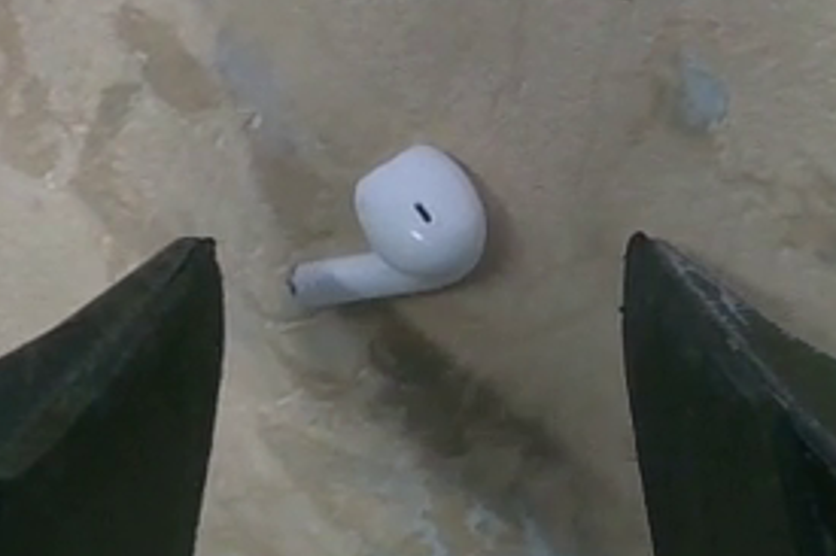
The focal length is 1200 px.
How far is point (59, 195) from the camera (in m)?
0.179
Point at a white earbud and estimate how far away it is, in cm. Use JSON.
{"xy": [424, 223], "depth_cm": 15.3}
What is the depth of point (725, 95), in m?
0.147
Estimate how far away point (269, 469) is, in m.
0.178
